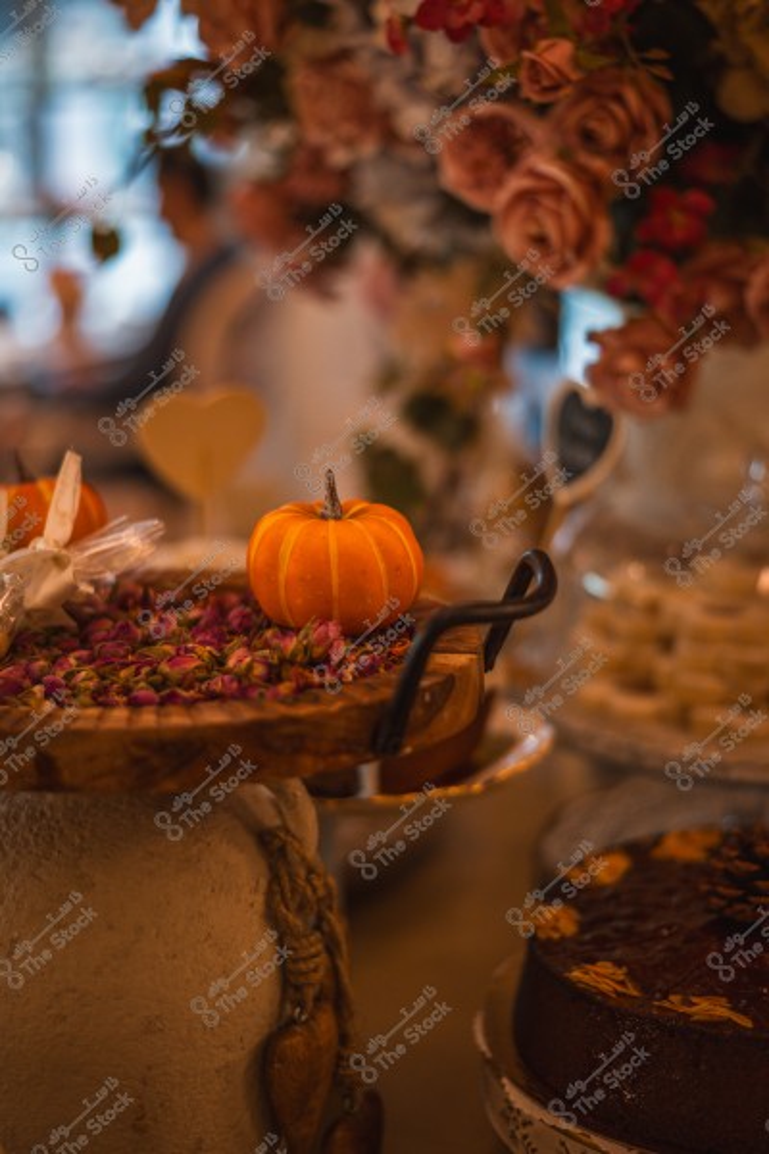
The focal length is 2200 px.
open gripper how much for the wooden heart pick at [202, 439]?
A) 7.6 centimeters
B) 10.9 centimeters

A

open gripper how much for the peach rose at [552, 220]?
A) 6.6 centimeters
B) 13.5 centimeters

A

open gripper how much for the orange pumpkin at [335, 562]?
A) 14.5 centimeters
B) 7.2 centimeters

B

The peach rose at [552, 220] is how far from the camera?
A) 168.6 centimeters
B) 108.9 centimeters

B

